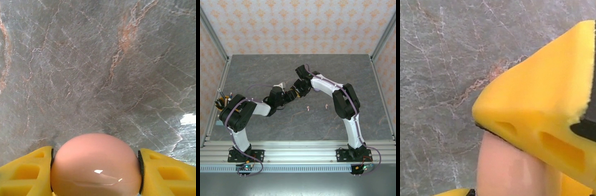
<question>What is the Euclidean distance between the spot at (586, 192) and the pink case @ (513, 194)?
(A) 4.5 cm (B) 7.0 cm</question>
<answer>(A)</answer>
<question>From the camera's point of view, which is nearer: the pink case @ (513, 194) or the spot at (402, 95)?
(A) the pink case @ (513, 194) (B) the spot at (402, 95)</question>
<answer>(A)</answer>
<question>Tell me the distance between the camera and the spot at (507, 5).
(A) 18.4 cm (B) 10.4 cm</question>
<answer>(A)</answer>
